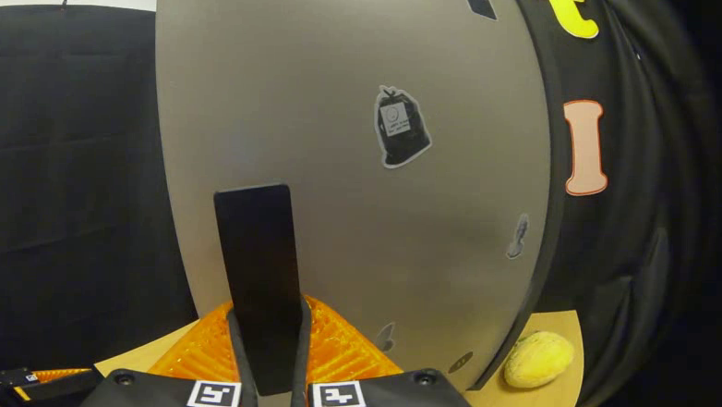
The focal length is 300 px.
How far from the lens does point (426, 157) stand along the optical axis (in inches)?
5.49

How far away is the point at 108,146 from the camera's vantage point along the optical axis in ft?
1.696

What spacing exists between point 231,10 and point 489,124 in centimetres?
14.7

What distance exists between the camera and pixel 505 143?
155 millimetres

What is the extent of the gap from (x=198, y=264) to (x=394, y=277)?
0.319 feet

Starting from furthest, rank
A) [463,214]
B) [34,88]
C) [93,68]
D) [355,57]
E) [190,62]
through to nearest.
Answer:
[93,68], [34,88], [463,214], [355,57], [190,62]

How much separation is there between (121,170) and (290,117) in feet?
2.349

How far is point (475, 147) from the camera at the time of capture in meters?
0.148

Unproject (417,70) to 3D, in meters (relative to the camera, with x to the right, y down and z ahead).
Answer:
(0.032, -0.070, 0.129)

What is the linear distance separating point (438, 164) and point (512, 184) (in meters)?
0.060

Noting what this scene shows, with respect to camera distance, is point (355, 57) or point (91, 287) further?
point (91, 287)

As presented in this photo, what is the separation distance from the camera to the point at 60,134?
0.396 meters

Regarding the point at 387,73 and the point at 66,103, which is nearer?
the point at 387,73

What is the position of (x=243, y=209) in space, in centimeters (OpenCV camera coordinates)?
(-4.0, 0.3, 9.6)

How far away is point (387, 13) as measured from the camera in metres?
0.119

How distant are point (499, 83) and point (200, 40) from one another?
0.525ft

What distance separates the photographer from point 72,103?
1.345ft

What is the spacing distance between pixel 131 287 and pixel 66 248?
218 millimetres

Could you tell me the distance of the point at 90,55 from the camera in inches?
16.70

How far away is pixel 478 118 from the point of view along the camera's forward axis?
146mm

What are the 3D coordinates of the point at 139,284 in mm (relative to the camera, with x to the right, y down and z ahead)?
(-567, 270, 602)

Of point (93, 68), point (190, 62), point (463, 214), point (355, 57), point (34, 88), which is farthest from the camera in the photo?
point (93, 68)
